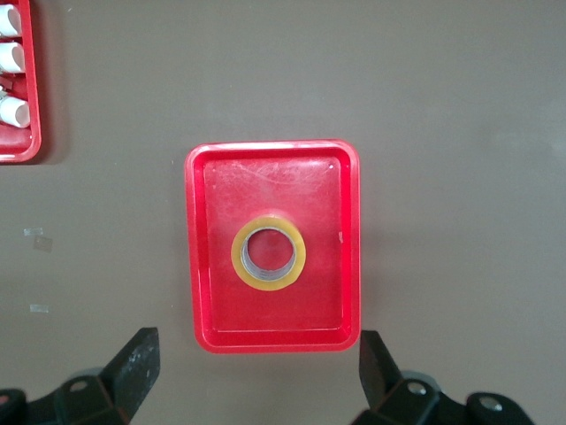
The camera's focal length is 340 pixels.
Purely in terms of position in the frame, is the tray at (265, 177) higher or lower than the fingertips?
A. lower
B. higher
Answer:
B
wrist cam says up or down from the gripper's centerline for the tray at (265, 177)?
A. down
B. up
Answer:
B
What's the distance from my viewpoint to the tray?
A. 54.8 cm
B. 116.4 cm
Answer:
A
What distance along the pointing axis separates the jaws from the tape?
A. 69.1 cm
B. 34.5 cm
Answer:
B
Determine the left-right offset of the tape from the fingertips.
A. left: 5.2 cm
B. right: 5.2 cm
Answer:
A
